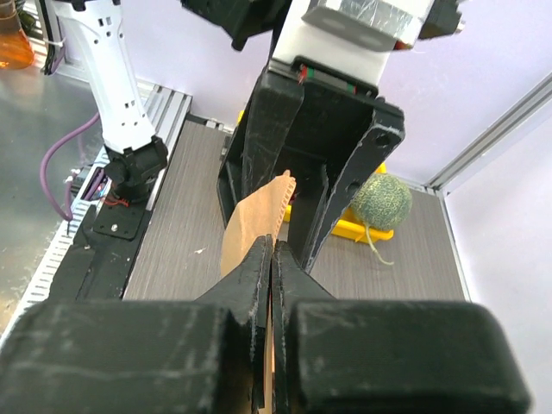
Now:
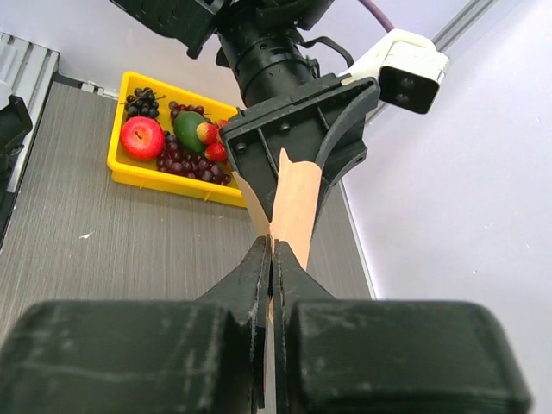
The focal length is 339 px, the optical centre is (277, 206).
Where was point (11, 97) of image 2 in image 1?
[153, 137]
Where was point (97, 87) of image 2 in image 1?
[218, 123]
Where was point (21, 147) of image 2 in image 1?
[156, 177]
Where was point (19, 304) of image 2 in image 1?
hidden
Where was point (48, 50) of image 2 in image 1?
[184, 95]
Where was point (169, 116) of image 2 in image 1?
hidden
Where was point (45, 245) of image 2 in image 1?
[168, 256]
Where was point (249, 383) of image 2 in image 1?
on the gripper
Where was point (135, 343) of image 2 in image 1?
on the gripper
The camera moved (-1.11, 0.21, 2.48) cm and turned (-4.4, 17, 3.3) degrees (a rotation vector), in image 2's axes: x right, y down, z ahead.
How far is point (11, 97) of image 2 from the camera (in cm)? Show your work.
Same point in image 1: (153, 137)
Lens distortion: small
Without the rotation = (153, 137) rotated by (4.4, -17, -3.3) degrees = (11, 106)
Disparity in y = 106 - 97 = 9 px, too small to triangulate
Estimated depth ≈ 41.0 cm
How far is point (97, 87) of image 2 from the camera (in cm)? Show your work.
Same point in image 1: (218, 123)
Lens distortion: small
Without the rotation = (218, 123) rotated by (4.4, -17, -3.3) degrees = (96, 91)
Disparity in y = 91 - 87 = 4 px, too small to triangulate
Estimated depth ≈ 72.0 cm
